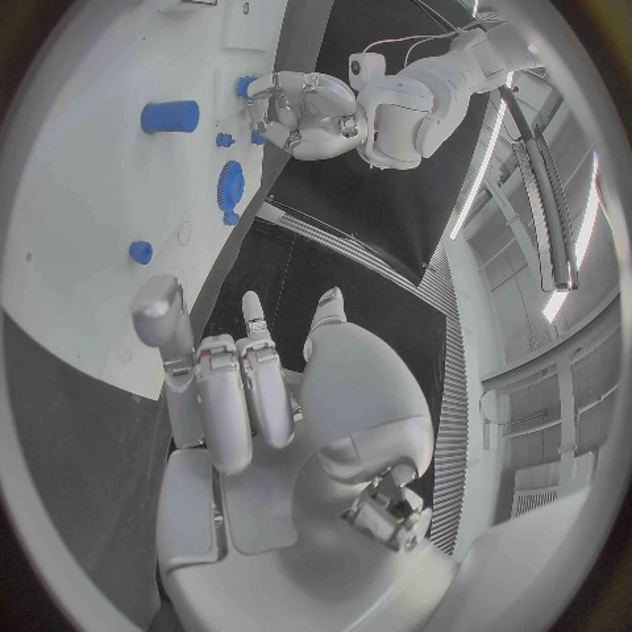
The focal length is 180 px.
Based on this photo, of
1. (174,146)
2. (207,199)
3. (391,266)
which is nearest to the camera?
(174,146)

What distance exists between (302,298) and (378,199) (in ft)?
2.18

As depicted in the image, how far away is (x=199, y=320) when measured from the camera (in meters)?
0.27

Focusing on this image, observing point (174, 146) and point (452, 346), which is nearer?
point (174, 146)

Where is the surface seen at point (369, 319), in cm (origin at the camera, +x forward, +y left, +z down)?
(91.5, -31.8, 1.5)

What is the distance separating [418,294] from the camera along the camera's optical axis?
112.4 centimetres

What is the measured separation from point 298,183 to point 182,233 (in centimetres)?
95.3

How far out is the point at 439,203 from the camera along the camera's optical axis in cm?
86.0

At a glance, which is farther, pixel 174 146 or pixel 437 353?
pixel 437 353

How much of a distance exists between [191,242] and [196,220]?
0.02 metres

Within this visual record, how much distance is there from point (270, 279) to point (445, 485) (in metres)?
1.42

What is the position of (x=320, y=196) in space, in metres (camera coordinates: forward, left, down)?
(0.967, -0.066, -0.566)

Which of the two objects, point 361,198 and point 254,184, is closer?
point 254,184

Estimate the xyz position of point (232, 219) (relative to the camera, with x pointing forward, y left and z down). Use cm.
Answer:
(25.1, 12.2, -12.3)

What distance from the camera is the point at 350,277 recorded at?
96.2cm

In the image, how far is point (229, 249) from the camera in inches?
12.56

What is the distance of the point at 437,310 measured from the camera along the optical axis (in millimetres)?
1100

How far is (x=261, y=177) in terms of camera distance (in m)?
0.36

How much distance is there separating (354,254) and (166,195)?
3.510 feet

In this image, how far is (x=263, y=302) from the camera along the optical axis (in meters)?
0.80

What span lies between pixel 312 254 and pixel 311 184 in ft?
1.15

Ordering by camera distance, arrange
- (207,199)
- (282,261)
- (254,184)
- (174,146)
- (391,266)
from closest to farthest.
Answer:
(174,146)
(207,199)
(254,184)
(282,261)
(391,266)

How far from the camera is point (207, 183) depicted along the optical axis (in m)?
0.17
